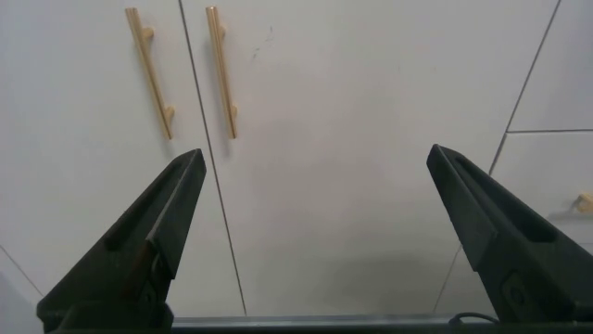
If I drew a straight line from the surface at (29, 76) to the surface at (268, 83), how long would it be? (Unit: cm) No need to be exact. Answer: 28 cm
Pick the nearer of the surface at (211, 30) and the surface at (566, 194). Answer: The surface at (211, 30)
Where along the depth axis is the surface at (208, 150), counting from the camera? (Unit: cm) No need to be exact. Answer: 41 cm
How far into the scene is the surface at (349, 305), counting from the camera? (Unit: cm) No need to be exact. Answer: 64 cm
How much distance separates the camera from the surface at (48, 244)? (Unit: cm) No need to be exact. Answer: 52 cm
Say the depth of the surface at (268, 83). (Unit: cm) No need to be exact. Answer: 35 cm
